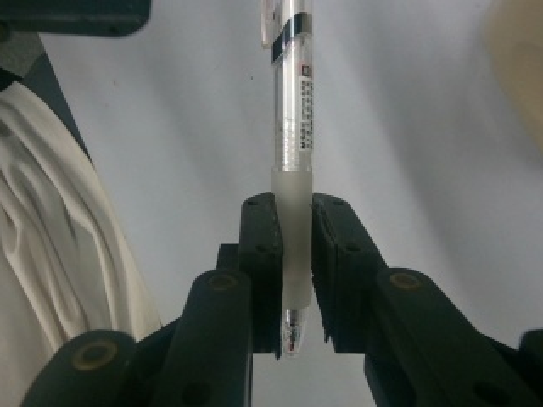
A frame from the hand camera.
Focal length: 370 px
* **depth difference (pixel x=523, y=329 farther than the barrel @ x=294, y=102) (cm):** 7.7
* **pixel x=335, y=55 depth from viewpoint (cm):** 18.2
* **pixel x=513, y=307/pixel x=63, y=48 farther from lens:** pixel x=63, y=48
* **pixel x=100, y=102 camera depth (cm):** 22.5
* **farther object (pixel x=314, y=384 | pixel x=22, y=90):** pixel x=22, y=90
